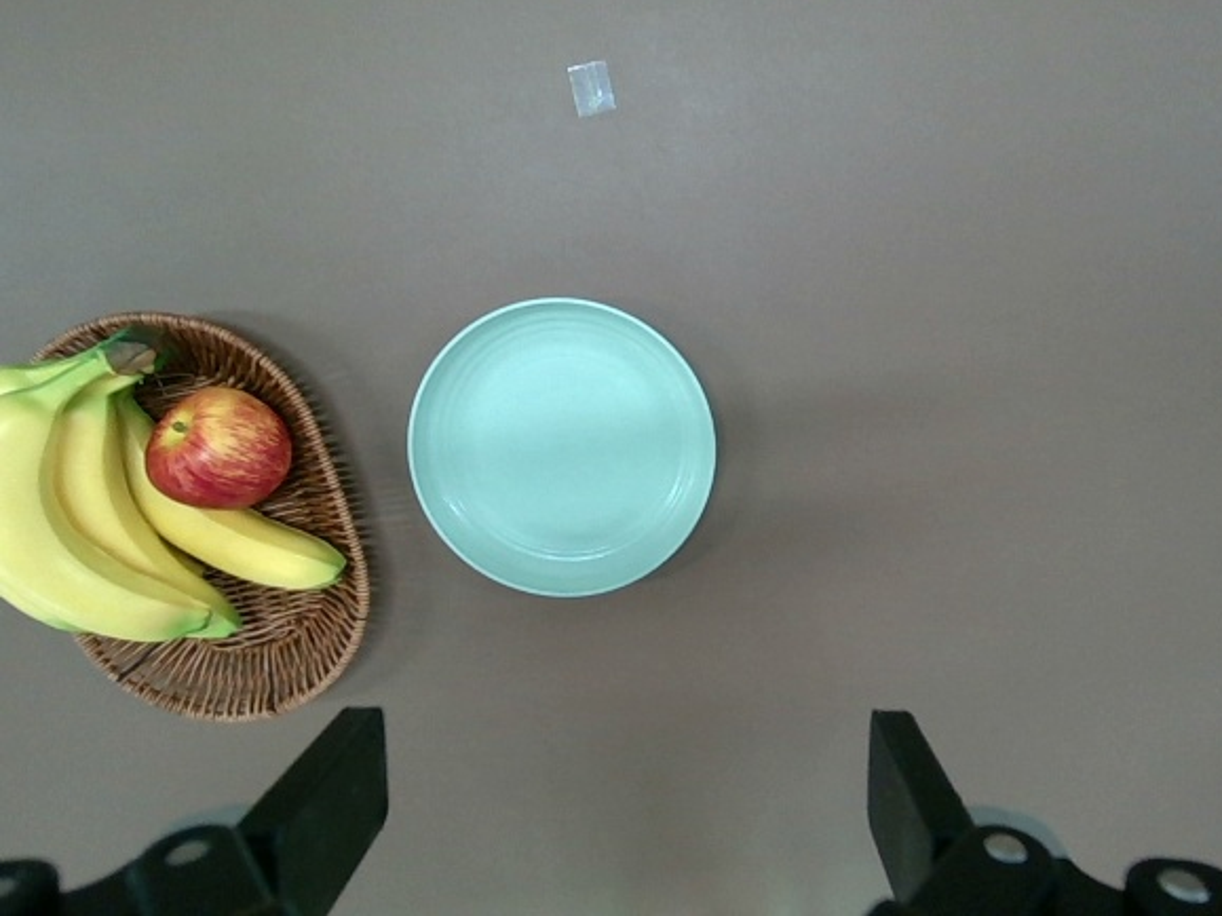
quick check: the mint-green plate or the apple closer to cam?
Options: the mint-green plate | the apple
the apple
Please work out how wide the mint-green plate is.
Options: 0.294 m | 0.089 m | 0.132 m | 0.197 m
0.197 m
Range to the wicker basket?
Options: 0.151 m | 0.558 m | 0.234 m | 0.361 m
0.558 m
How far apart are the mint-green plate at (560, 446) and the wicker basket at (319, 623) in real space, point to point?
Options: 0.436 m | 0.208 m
0.208 m
